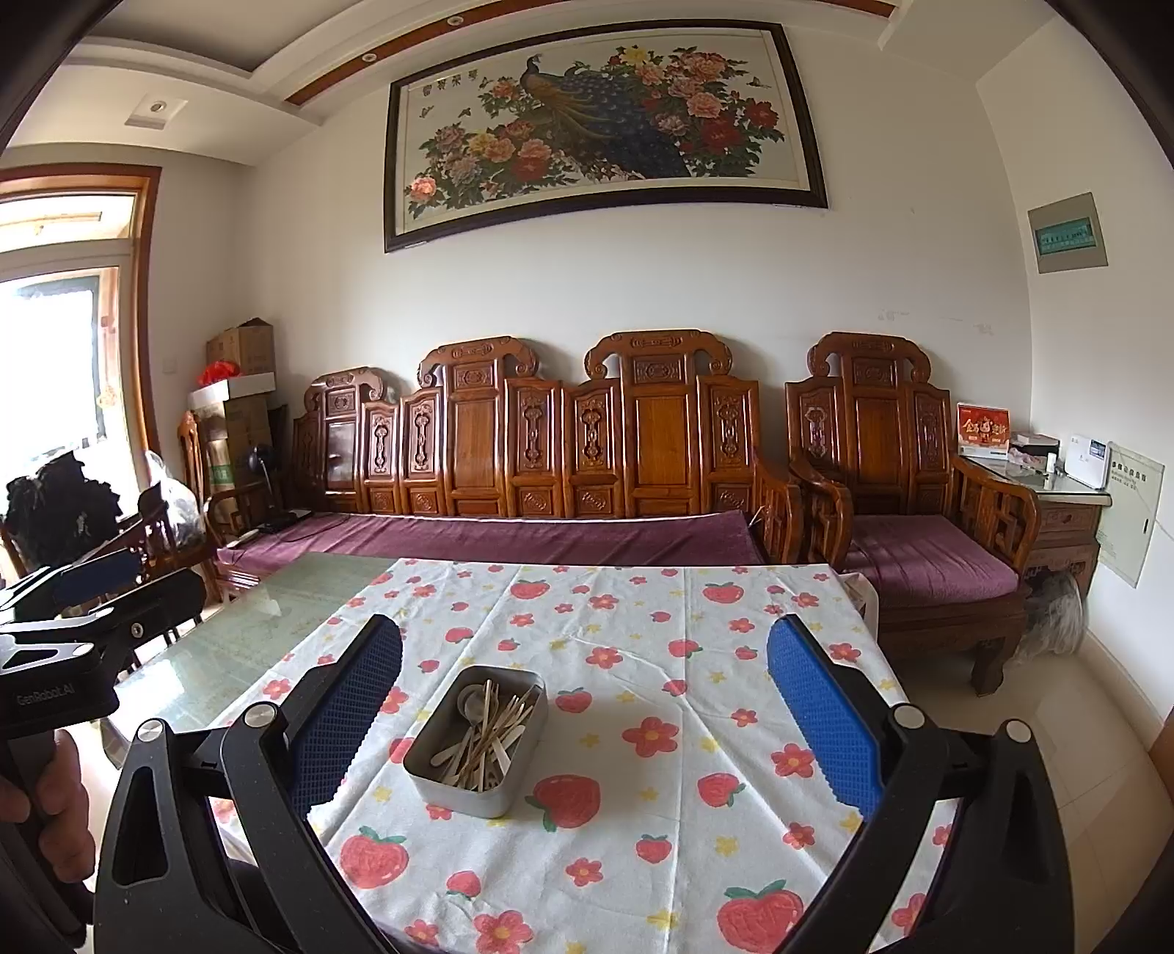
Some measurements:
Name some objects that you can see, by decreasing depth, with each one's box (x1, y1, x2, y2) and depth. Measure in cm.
- cardboard box: [205, 318, 276, 376]; 175.4 cm
- carved wooden sofa: [287, 329, 802, 563]; 155.9 cm
- purple seat cushion: [217, 511, 764, 578]; 130.7 cm
- carved wooden armchair: [786, 332, 1039, 695]; 106.2 cm
- purple seat cushion: [845, 515, 1018, 608]; 98.8 cm
- strawberry print tablecloth: [218, 559, 904, 954]; 40.2 cm

